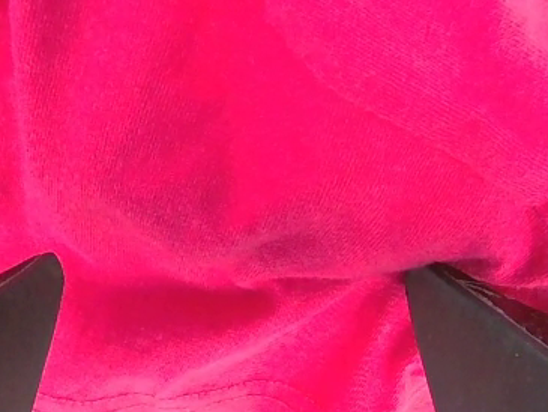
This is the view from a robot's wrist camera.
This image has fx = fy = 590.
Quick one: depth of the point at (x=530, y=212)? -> ~11.2 cm
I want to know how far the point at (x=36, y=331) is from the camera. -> ~12.9 cm
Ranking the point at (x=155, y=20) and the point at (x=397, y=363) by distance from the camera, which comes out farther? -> The point at (x=397, y=363)
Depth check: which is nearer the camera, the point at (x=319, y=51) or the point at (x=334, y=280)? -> The point at (x=319, y=51)
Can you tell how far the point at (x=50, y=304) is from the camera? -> ~13.8 cm
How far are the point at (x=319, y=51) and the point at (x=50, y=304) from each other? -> ~8.7 cm
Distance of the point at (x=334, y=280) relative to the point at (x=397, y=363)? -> ~3.0 cm
